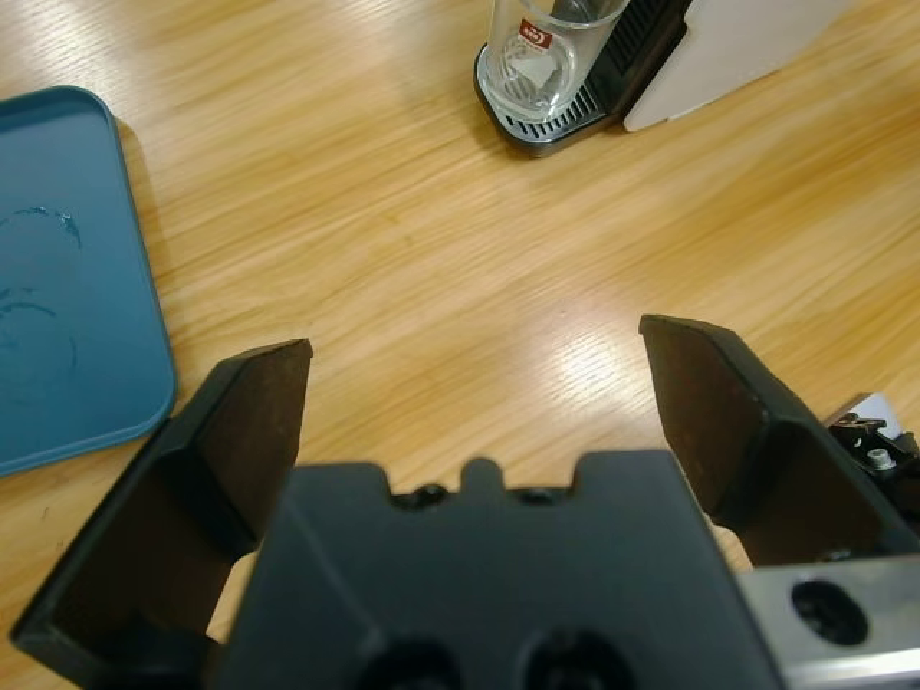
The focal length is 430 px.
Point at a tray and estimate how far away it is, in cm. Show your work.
Location: (65, 273)
Edge pixels: (89, 92), (89, 452)
Span in pixels = 452 - 92 = 360 px
Physical span: about 23.2 cm
Distance = focal length * physical span / span in pixels = 430 * 23.2 / 360 = 27.7 cm
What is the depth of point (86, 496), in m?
0.260
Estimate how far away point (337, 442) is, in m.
0.284
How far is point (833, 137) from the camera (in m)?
0.357
